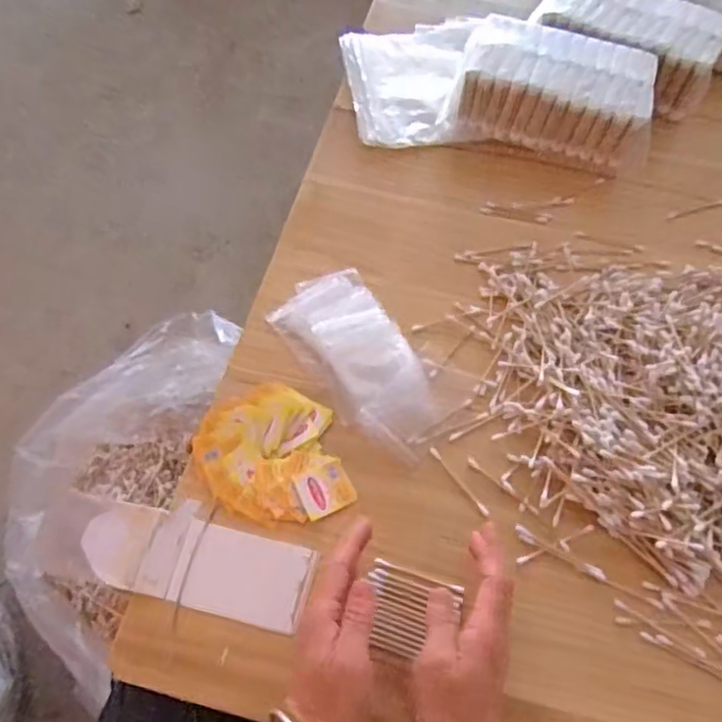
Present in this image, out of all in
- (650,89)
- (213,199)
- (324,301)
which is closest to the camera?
(324,301)

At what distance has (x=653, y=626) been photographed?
1.458ft

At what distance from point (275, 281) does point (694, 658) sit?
0.45 meters

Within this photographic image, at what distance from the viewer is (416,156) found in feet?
2.18

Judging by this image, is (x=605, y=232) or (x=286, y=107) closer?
(x=605, y=232)

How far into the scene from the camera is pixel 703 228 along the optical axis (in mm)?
616

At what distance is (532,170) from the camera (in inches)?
26.49

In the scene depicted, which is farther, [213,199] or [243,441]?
[213,199]

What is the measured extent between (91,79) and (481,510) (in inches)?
53.87

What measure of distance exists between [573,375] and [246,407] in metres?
0.28

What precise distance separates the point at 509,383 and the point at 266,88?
3.999 feet

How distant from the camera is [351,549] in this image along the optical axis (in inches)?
16.40

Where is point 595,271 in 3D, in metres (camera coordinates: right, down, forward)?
(0.227, -0.087, 0.593)

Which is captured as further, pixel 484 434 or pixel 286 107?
pixel 286 107

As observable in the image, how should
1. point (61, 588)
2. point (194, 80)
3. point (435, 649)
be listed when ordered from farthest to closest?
point (194, 80) → point (61, 588) → point (435, 649)

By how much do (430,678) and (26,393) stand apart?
1115mm

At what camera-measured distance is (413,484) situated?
19.48 inches

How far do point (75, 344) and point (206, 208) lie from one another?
0.39m

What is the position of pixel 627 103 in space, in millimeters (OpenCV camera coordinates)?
(263, -254, 604)

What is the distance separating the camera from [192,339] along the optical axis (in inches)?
36.60

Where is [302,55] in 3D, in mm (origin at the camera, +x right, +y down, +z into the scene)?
(-148, -775, 1554)

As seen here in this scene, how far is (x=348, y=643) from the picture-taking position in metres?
0.38

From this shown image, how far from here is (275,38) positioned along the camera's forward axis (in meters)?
1.59
